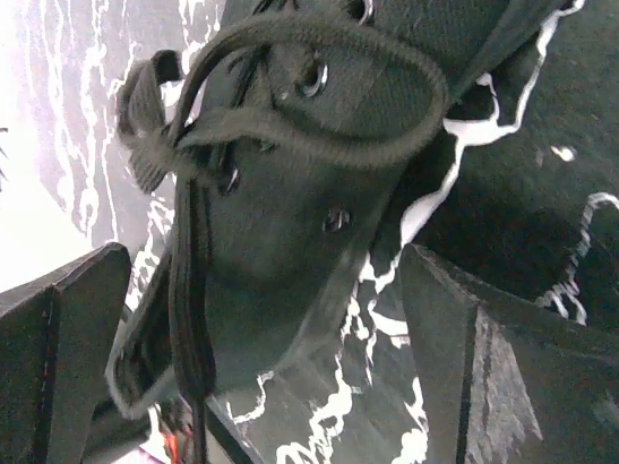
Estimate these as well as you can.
In this image, the shoe located at (x=380, y=8) sits on the gripper's right.
